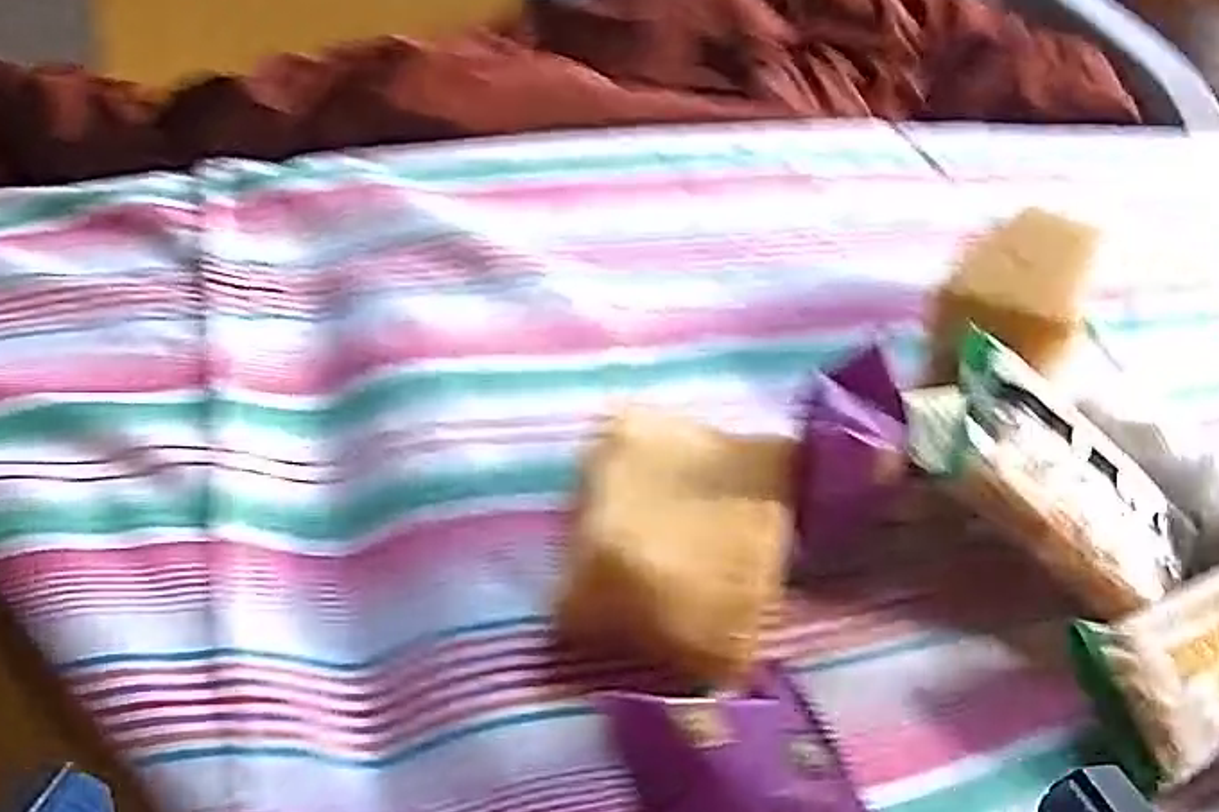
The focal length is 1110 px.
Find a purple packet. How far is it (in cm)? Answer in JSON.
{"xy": [852, 416], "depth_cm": 31.3}
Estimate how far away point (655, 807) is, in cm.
24.2
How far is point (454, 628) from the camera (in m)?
0.30
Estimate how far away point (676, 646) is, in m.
0.28
